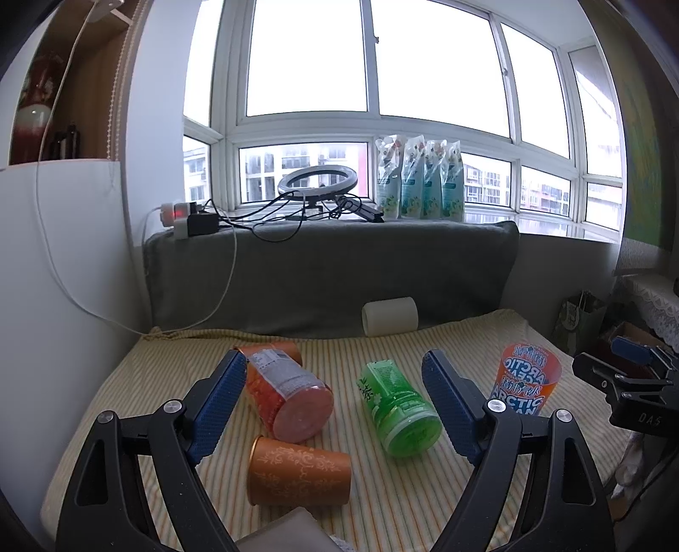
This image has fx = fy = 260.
From the look of it, the orange patterned cup near (297, 471) is 17.1 cm from the camera.
The camera's distance to the white roll near (391, 316) comes out to 47.8 cm.
Between the point at (189, 212) and the green cup near (397, 412), the one that comes first in depth is the green cup near (397, 412).
Between the grey cushion near (331, 272) and the point at (436, 493), the more distant from the lens is the grey cushion near (331, 272).
